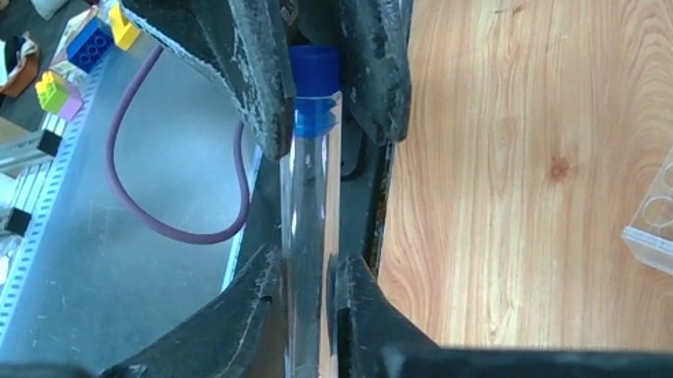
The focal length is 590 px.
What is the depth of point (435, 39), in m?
0.443
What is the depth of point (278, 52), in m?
0.097
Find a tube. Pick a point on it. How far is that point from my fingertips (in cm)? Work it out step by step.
Where the fingertips would meet: at (313, 261), depth ≈ 14.9 cm
Tube: at (311, 159), depth ≈ 11.5 cm
Forward = object depth − fingertip depth = 11.5 − 14.9 = -3.4 cm
Right of the fingertips ≈ 0.1 cm
Down from the fingertips ≈ -2.4 cm
Distance = √(forward² + right² + down²) = √((-3.4)² + 0.1² + (-2.4)²) = 4.2 cm
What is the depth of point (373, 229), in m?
0.407
